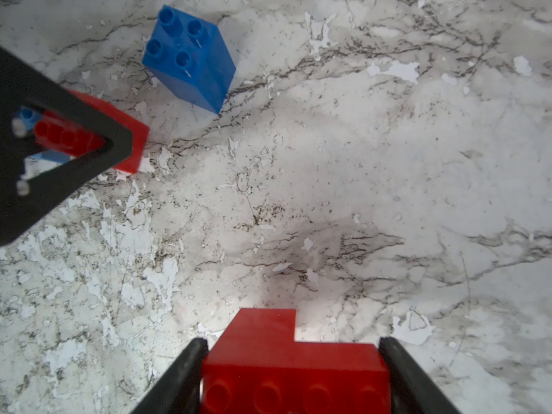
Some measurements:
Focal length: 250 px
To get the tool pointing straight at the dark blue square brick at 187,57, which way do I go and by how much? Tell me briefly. Adjust 5.3cm to the left and 9.7cm up.
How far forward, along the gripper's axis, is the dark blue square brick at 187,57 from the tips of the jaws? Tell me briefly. It's 8.7cm.
